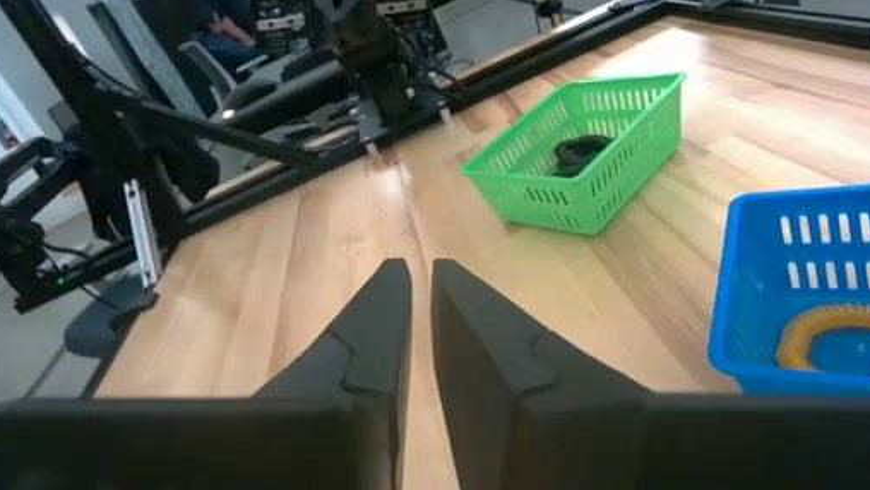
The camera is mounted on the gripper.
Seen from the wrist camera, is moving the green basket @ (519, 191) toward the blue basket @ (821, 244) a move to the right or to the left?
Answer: right
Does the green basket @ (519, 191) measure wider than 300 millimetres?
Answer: no
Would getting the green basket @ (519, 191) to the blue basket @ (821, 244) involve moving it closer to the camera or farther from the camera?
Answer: closer
